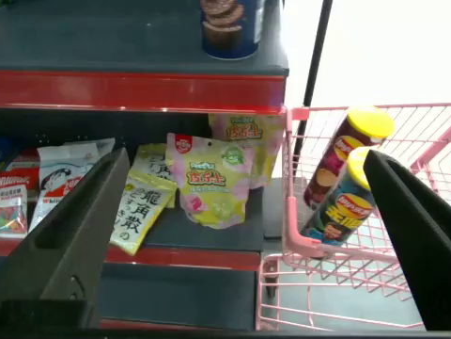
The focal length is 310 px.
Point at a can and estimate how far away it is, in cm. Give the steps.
Location: (232, 17)
Edge pixels: (202, 30), (261, 30)
Apparent size = 261 - 202 = 59 px
Actual size ≈ 6.2 cm
Depth = focal length × actual size / apparent size = 310 × 6.2 / 59 = 32.6 cm
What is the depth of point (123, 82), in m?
0.333
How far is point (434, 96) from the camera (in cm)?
187.0
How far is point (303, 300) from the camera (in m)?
1.041
